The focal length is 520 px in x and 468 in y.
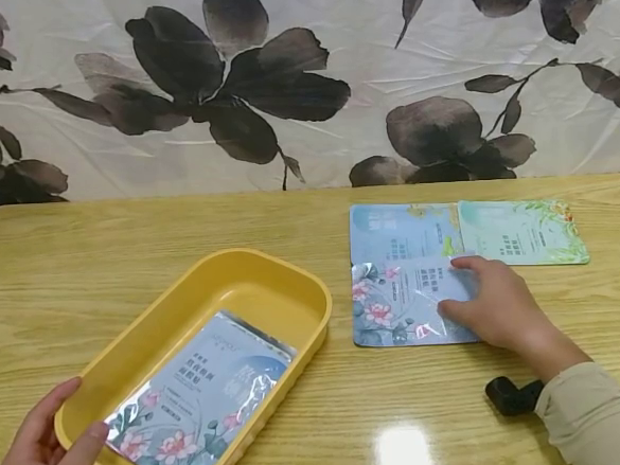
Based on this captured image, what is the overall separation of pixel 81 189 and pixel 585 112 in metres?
0.68

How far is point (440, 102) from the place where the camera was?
60.4cm

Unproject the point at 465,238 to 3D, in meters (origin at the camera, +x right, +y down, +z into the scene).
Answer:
(0.196, 0.009, 0.636)

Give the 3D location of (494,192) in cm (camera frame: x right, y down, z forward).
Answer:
(25.6, -6.1, 69.0)

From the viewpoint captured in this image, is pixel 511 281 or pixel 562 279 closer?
pixel 511 281

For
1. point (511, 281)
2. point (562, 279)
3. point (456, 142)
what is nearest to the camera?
point (511, 281)

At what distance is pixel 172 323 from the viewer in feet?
1.89

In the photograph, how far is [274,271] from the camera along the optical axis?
60.6 cm

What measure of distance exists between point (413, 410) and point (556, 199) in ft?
1.21

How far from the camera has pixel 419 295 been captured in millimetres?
578

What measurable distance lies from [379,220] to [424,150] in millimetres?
121

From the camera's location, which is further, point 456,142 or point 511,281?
point 456,142

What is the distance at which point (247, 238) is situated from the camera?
2.206ft

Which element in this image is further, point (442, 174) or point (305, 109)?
point (442, 174)

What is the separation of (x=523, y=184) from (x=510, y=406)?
357 mm

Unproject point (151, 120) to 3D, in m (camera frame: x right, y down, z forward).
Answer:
(-0.188, -0.151, 0.633)

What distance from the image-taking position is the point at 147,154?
2.225 ft

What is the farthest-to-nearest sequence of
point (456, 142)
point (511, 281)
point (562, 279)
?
point (456, 142) > point (562, 279) > point (511, 281)

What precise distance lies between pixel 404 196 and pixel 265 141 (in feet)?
0.67

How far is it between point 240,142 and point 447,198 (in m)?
0.29

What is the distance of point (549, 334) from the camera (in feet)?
1.49

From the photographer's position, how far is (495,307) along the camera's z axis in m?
0.48

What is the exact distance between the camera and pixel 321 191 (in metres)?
0.73
